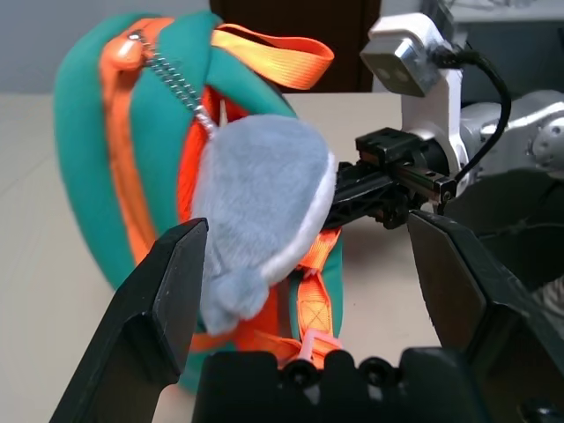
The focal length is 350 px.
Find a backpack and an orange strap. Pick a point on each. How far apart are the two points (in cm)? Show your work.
Backpack: pixel (129, 141), depth: about 17.3 cm
Orange strap: pixel (294, 62), depth: about 20.4 cm
Gap in the image plane: about 9.9 cm
Depth gap = 20.4 - 17.3 = 3.1 cm
Total distance = sqrt(gap in the image plane^2 + depth gap^2) = sqrt(9.9^2 + 3.1^2) = 10.4 cm
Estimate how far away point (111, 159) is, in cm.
18.0
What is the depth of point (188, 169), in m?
0.18
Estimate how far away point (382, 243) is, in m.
0.40
